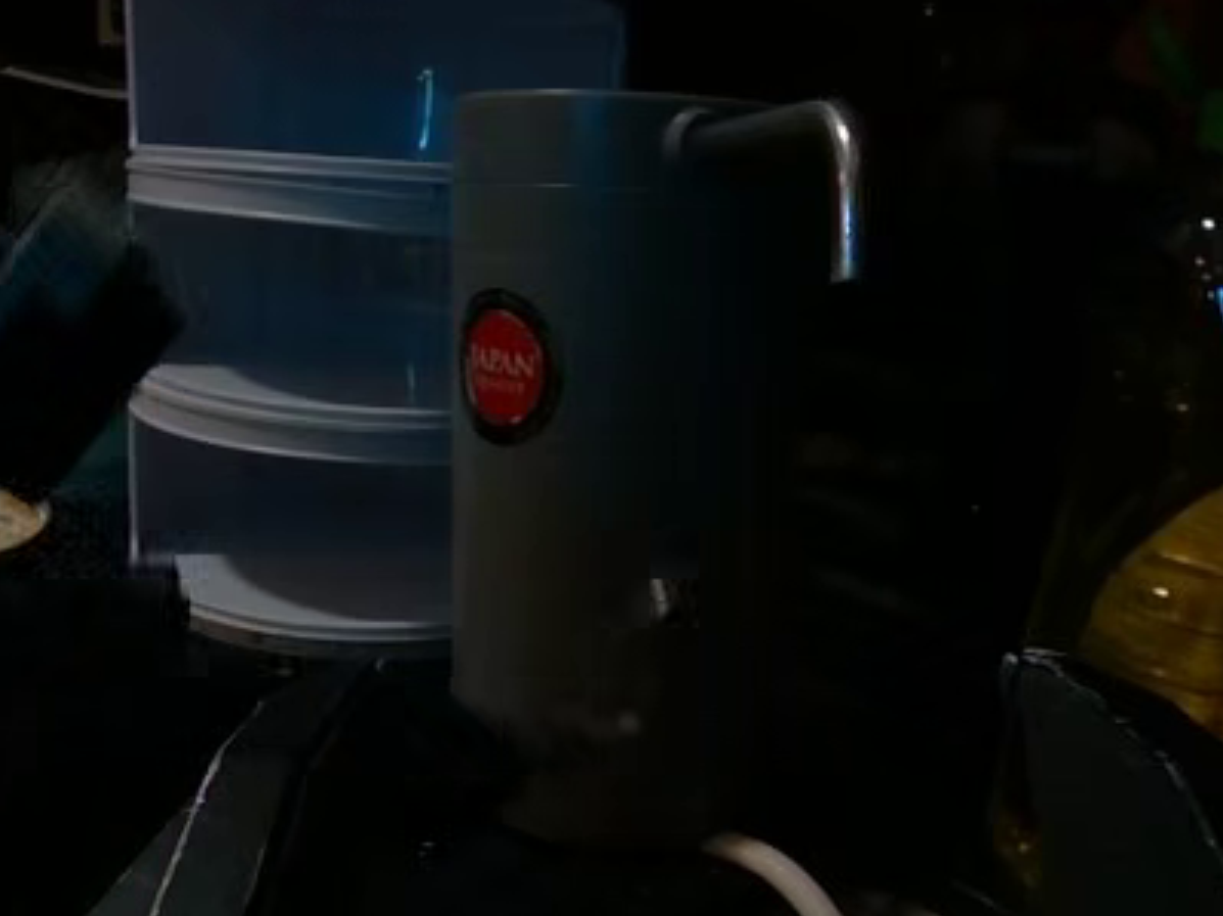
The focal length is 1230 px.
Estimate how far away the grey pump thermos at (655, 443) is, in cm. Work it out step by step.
Actual span ~ 23.6 cm
Opposite edges: (652, 844), (658, 96)
Span in pixels = sqrt((658 - 652)**2 + (844 - 96)**2) = 748 px
Distance = focal length * actual span / span in pixels = 1230 * 23.6 / 748 = 38.8 cm
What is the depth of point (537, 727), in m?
0.41
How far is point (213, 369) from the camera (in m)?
0.53
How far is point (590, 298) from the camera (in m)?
0.36
